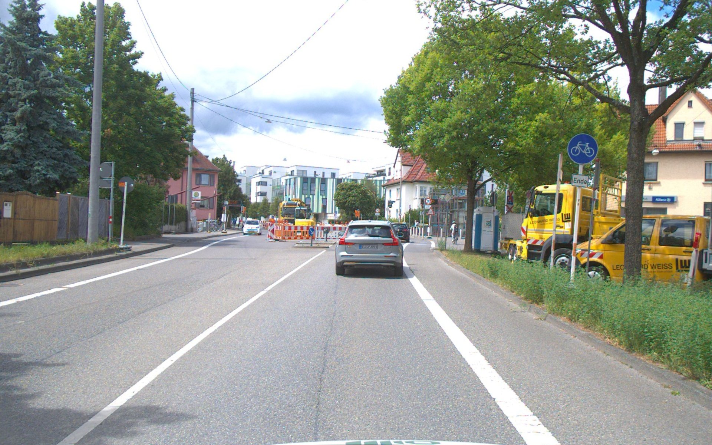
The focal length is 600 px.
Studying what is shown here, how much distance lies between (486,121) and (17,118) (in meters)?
19.7

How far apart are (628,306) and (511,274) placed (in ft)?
18.2

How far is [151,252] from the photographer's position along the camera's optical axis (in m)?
25.1

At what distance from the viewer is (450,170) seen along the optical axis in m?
29.9

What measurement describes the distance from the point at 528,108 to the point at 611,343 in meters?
20.3

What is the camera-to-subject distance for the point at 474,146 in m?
25.5

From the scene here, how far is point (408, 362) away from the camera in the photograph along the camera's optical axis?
257 inches

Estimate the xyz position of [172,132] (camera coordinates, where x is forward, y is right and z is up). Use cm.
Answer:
(3255, -1030, 446)

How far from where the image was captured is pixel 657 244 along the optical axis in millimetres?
13482

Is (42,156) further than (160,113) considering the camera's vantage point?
No

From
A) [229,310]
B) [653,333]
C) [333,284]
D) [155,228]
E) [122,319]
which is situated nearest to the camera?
[653,333]

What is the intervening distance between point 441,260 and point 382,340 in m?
15.4

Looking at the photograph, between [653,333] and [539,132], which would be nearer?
[653,333]

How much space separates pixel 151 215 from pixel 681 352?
35293mm

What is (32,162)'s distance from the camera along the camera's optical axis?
25312mm

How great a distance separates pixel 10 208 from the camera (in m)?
20.3

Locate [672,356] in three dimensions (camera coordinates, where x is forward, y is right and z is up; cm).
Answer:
(608, 315, -133)

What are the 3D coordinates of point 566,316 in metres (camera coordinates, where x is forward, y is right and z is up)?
(9.08, 3.10, -1.41)

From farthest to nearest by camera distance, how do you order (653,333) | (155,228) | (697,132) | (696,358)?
(697,132) → (155,228) → (653,333) → (696,358)

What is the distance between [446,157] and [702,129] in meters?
28.9

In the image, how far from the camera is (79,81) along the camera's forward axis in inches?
1171

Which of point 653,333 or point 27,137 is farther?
point 27,137

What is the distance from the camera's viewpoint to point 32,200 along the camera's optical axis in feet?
70.9
